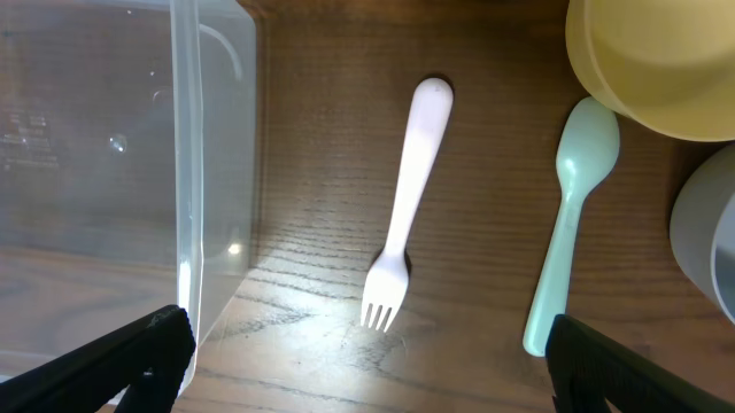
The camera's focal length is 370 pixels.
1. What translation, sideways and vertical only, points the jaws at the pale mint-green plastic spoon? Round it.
Right by 12cm, up by 2cm
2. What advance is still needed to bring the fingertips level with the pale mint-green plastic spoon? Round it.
13cm
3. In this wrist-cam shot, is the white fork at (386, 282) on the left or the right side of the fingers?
Right
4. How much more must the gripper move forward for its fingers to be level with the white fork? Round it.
11cm
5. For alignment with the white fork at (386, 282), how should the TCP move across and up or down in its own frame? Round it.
Right by 1cm, down by 7cm
